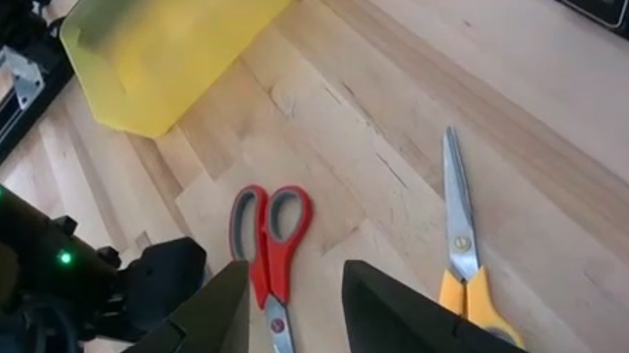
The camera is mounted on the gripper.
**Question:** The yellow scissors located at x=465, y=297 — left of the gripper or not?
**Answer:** no

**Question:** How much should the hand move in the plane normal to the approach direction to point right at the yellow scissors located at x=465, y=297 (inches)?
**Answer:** right 4.6 inches; down 3.8 inches

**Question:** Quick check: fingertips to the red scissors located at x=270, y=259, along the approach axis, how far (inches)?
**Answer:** 8.7 inches

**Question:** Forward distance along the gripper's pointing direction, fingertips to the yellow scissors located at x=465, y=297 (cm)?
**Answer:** 14.4 centimeters

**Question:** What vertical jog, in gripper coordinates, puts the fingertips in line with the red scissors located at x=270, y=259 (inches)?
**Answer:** down 4.3 inches

